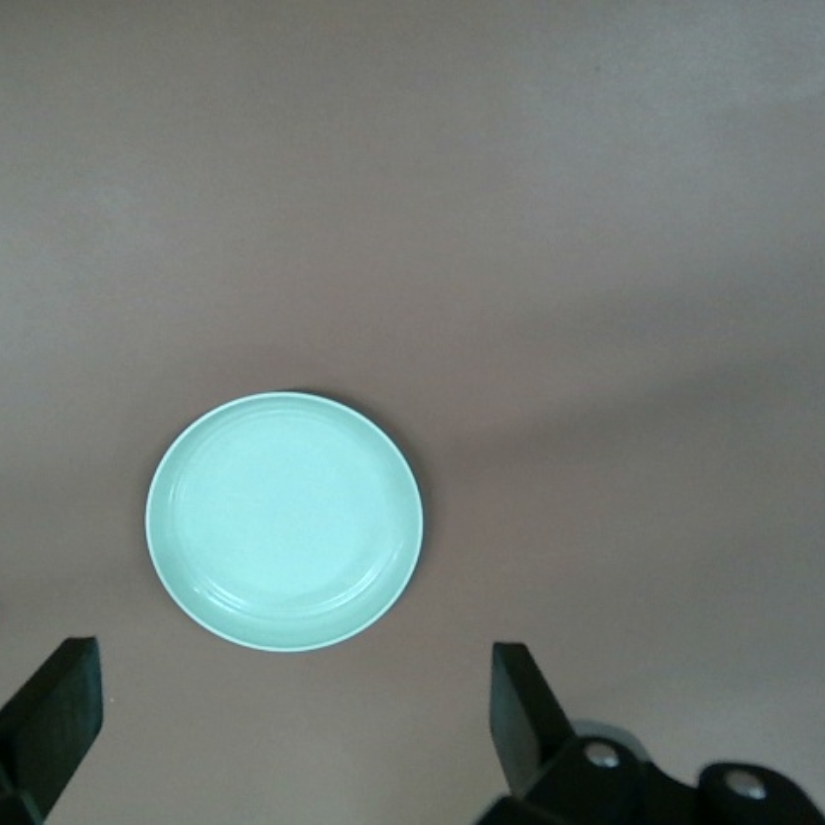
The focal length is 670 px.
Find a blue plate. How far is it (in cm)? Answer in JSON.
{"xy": [286, 506], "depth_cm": 49.5}
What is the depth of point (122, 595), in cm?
51.3
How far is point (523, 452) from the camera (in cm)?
49.2
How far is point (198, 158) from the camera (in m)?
0.44
